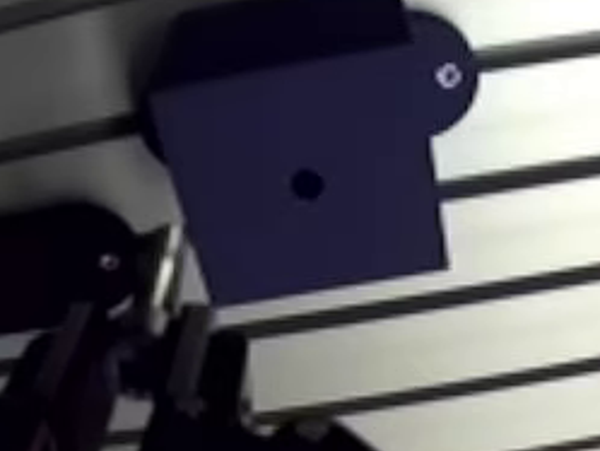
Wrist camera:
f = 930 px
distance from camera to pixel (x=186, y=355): 6.0 inches.
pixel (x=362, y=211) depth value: 10.6 inches.
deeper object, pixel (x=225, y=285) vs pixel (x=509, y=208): Pixel (x=509, y=208).
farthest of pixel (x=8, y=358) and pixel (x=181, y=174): Pixel (x=8, y=358).
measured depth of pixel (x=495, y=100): 12.9 inches.
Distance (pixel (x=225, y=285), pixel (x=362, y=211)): 1.9 inches.
